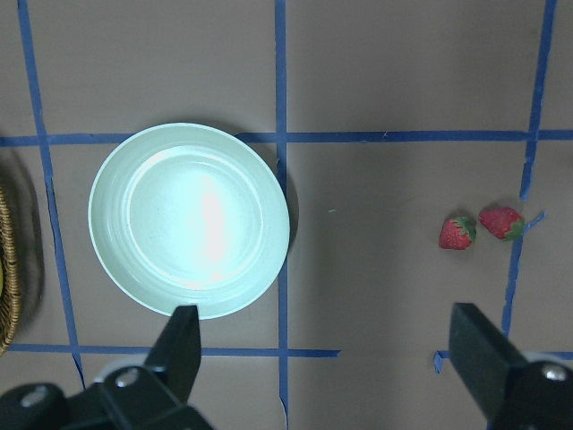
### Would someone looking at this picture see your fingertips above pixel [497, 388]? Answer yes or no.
yes

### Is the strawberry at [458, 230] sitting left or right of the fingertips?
right

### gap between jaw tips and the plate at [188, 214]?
approximately 11 in

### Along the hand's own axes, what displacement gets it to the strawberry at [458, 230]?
right: 5 in / down: 1 in / forward: 9 in

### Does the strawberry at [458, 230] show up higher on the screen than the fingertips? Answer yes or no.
yes

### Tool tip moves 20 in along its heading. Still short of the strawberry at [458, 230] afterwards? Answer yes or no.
no

